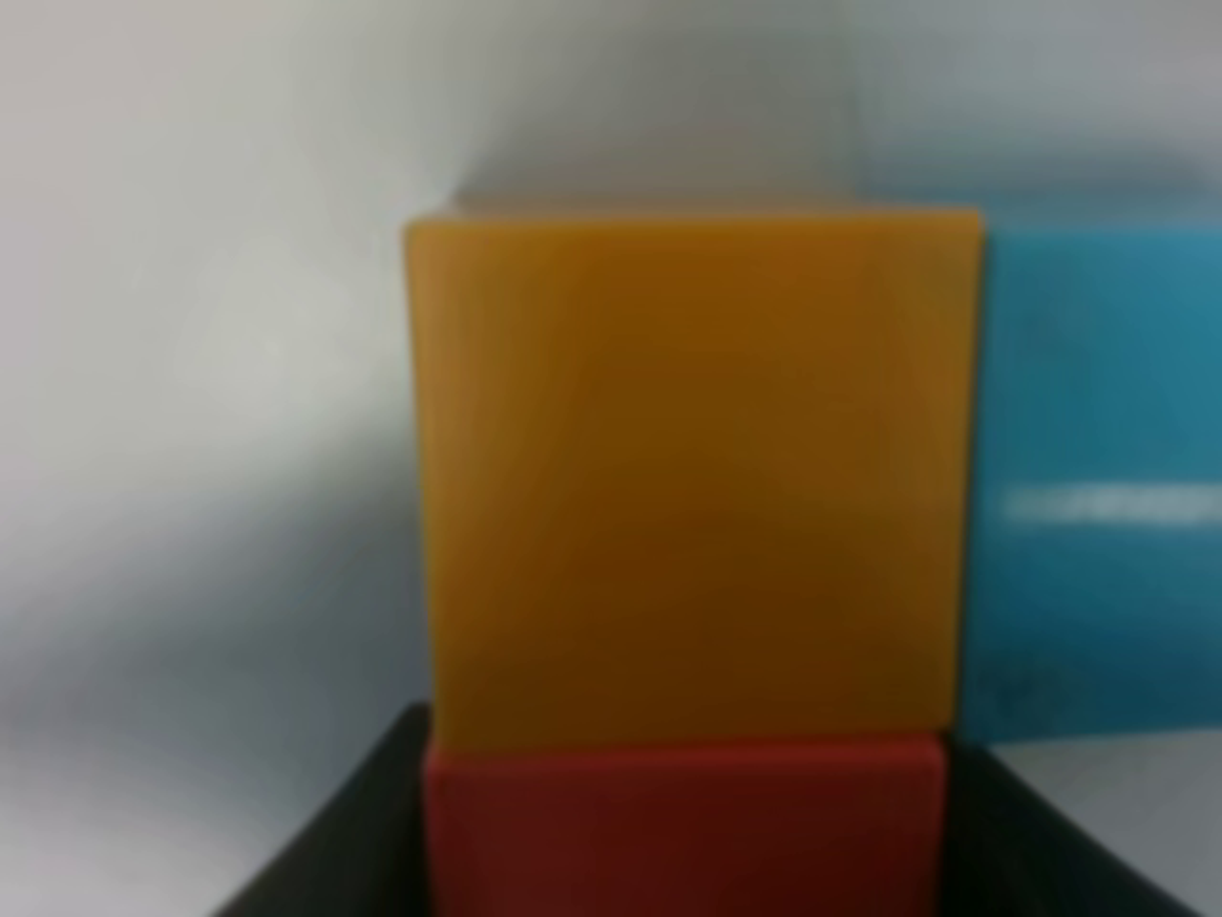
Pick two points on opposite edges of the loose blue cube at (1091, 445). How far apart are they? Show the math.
Actual span ≈ 4.4 cm
Edge pixels: (1091, 232), (1091, 732)
Span in pixels = 732 − 232 = 500 px
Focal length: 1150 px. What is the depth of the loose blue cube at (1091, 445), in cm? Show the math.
Depth = focal length × actual span ÷ span in pixels = 1150 × 4.4 ÷ 500 = 10.1 cm
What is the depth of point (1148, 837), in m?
0.103
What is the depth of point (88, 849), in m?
0.090
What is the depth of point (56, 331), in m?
0.113
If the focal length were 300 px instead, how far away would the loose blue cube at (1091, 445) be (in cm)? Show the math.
Depth = focal length × actual span ÷ span in pixels = 300 × 4.4 ÷ 500 = 2.6 cm
